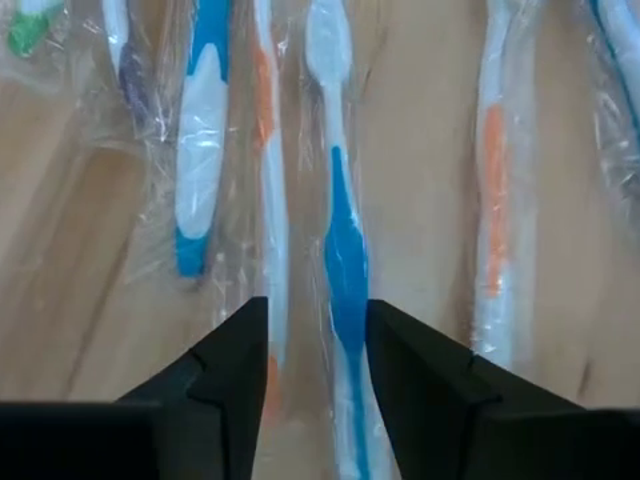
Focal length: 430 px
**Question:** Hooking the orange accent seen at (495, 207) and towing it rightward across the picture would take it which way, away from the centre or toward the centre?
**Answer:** away from the centre

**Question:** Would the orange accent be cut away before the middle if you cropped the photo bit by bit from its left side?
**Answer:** no

